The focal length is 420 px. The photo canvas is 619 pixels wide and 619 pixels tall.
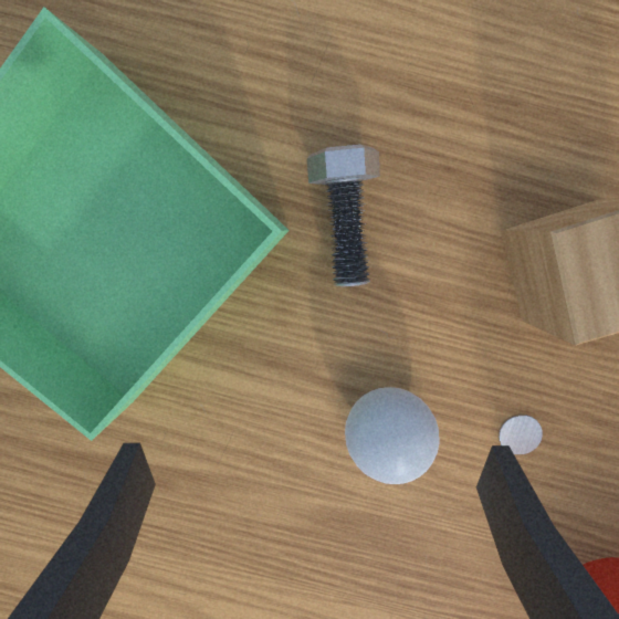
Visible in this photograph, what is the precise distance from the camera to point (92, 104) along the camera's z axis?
0.174 meters

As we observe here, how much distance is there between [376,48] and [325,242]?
81 millimetres

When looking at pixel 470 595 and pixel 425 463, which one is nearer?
pixel 425 463

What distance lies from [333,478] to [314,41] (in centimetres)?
19.6

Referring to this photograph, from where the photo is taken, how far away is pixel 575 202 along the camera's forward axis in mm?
180

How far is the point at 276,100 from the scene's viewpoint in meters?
0.175

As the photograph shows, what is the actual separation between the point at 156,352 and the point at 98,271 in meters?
0.044

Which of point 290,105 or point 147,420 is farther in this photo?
point 147,420

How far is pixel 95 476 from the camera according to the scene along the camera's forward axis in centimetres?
21.1

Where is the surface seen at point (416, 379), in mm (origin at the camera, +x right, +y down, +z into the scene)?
(50, 33, 197)

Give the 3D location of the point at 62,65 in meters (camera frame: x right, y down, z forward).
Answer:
(-0.093, -0.092, 0.158)

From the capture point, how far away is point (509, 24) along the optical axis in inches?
6.62

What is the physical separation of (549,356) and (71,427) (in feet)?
0.758

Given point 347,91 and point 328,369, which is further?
point 328,369

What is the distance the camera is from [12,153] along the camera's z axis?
0.171 meters

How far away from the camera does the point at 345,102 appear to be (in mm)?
175

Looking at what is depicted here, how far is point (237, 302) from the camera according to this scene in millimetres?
192
